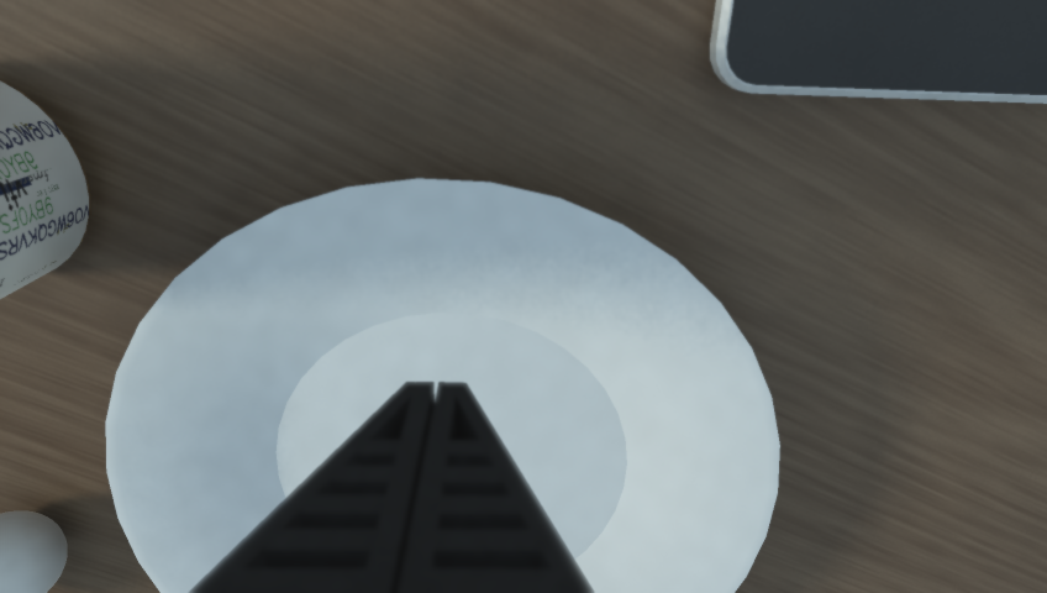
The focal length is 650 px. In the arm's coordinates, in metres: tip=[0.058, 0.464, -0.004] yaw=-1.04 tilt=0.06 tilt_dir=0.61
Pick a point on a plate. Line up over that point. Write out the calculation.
Plate: pixel (482, 308)
Going straight down, the gripper lands at: (462, 271)
Gap right in the picture ≈ 0.005 m
Gap up in the picture ≈ -0.012 m
Picture right, in the arm's axes = (cos(yaw), sin(yaw)) = (cos(-1.04), sin(-1.04)) = (0.506, -0.862)
Picture up, in the arm's axes = (-sin(yaw), cos(yaw)) = (0.862, 0.506)
Move = gap right × picture right + gap up × picture up = 0.005 × (0.506, -0.862) + (-0.012) × (0.862, 0.506) = (-0.008, -0.010) m
Goal = tip + move = (0.058, 0.464) + (-0.008, -0.010) = (0.050, 0.454) m
Distance to move = √((-0.008)² + (-0.010)²) = 0.013 m
Already lined up (within 0.02 m)? 0.013 < 0.02, so yes
